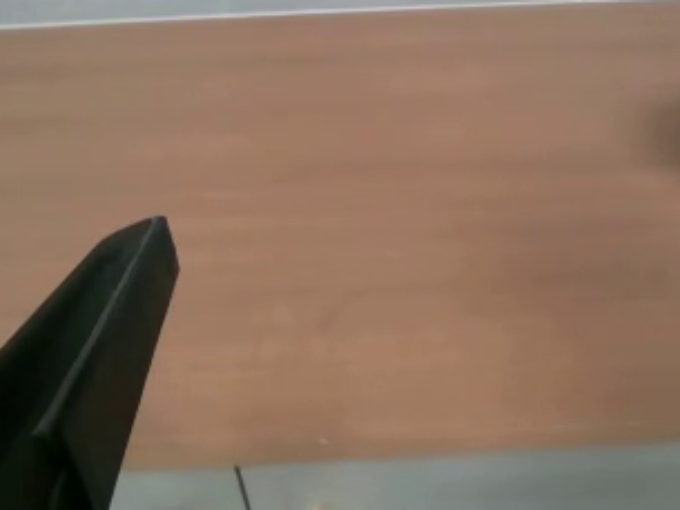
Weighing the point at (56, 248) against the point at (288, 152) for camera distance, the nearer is the point at (56, 248).
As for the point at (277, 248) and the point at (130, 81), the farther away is the point at (130, 81).
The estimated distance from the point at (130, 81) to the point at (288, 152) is 22 cm.
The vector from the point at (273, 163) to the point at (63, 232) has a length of 16 cm.
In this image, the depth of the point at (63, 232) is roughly 52 cm.
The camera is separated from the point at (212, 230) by 51 cm.
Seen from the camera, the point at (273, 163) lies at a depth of 57 cm.
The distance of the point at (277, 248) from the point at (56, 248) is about 15 cm.
